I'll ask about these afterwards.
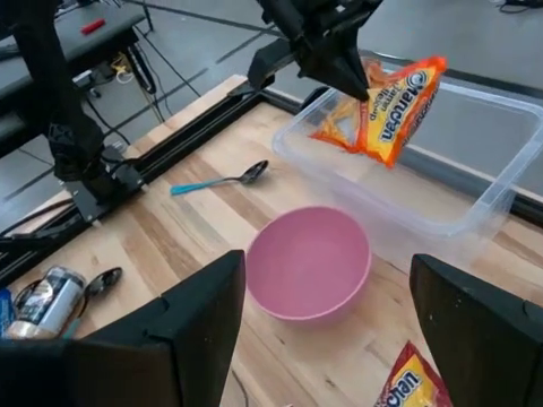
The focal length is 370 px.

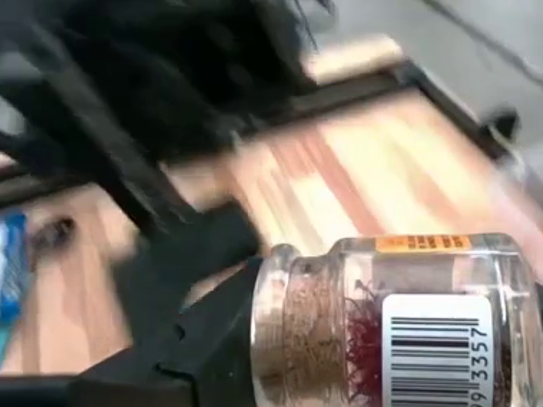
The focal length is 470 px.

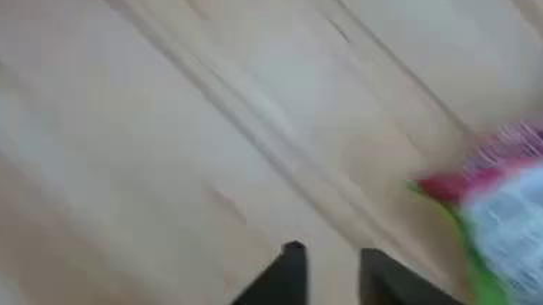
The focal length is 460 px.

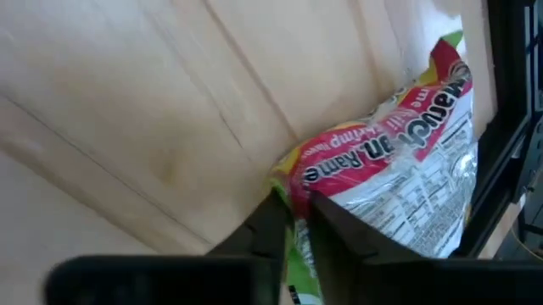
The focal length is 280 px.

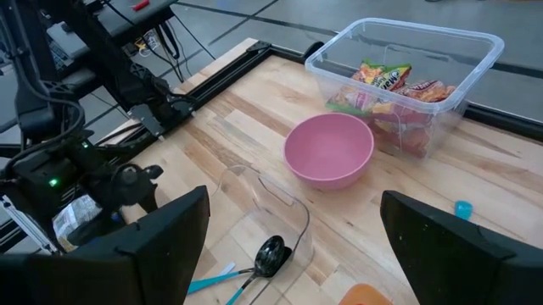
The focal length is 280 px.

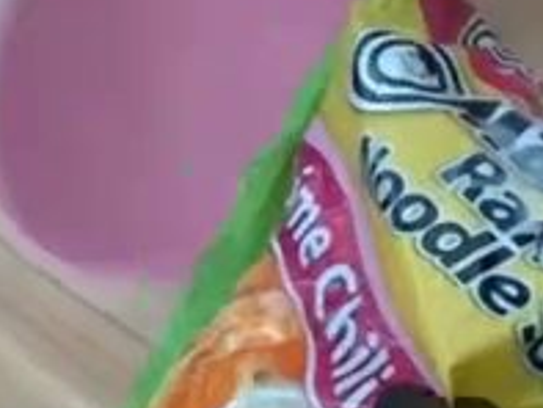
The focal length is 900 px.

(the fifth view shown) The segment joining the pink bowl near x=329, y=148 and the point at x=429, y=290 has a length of 45 centimetres.
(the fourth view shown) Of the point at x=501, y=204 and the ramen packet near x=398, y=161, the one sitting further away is the point at x=501, y=204.
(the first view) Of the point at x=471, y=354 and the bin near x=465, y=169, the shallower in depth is the point at x=471, y=354.
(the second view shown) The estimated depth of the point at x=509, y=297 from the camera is 8 centimetres.
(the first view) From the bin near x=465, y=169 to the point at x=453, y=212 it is 6 centimetres.
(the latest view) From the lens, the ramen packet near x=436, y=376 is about 11 centimetres away.
